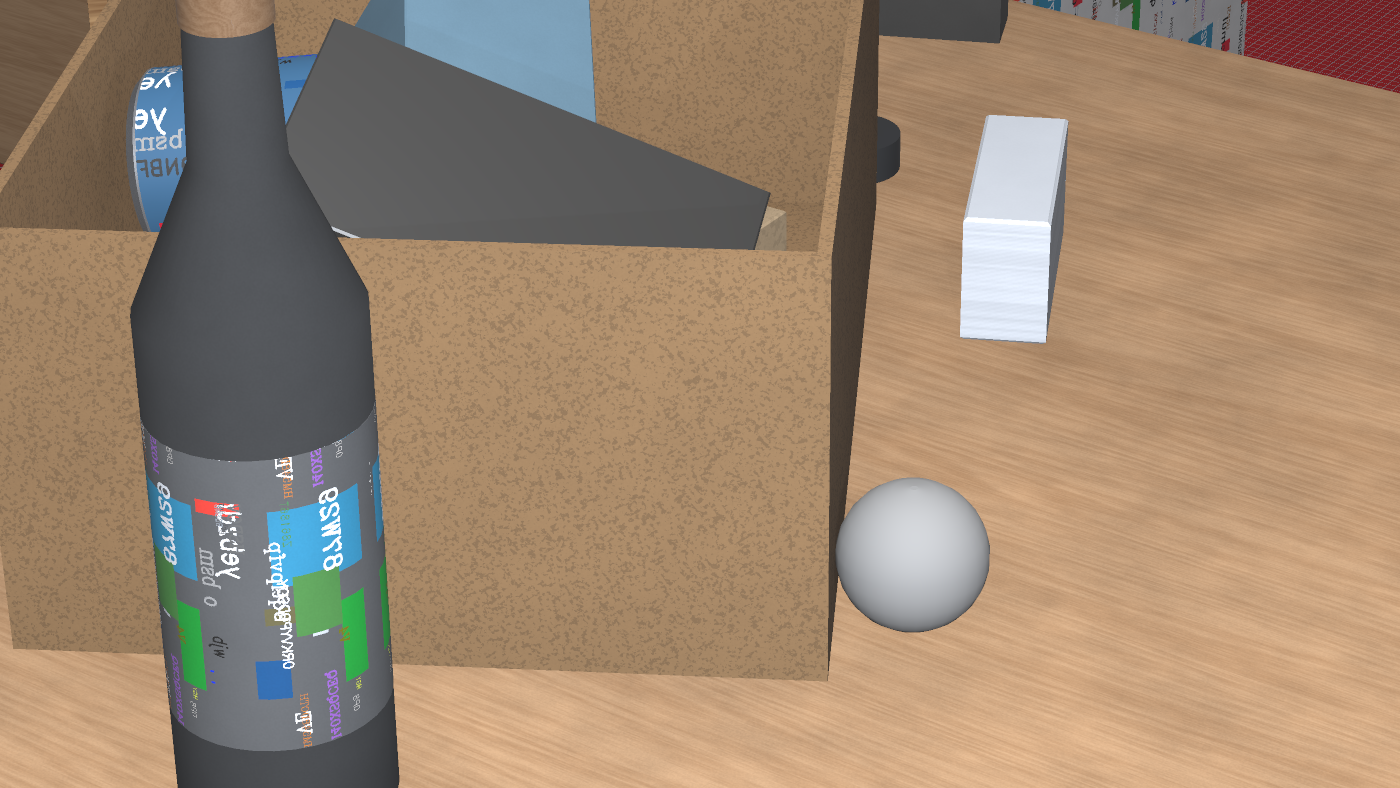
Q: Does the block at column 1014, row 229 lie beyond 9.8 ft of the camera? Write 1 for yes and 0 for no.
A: 0
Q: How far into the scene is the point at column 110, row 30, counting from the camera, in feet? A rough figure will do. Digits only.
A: 4
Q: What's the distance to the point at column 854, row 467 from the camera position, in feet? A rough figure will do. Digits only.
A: 5
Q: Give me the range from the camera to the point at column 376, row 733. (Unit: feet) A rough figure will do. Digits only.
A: 4
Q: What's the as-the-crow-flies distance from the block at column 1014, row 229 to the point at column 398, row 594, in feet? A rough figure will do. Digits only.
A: 1
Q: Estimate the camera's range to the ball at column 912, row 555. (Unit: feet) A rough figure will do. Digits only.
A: 4
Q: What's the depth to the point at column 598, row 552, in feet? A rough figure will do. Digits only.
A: 4
